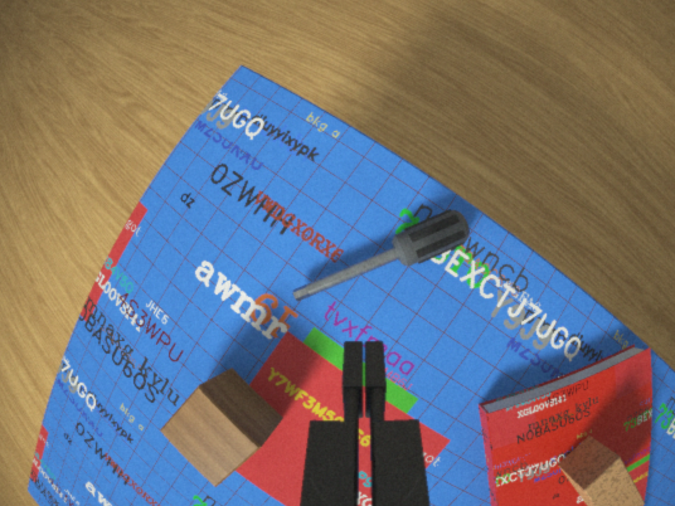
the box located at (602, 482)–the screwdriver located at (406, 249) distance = 0.200 metres.
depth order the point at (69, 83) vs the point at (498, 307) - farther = The point at (69, 83).
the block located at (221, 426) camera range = 0.177 metres.
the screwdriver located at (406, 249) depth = 0.202 metres.
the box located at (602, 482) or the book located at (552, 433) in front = The box.
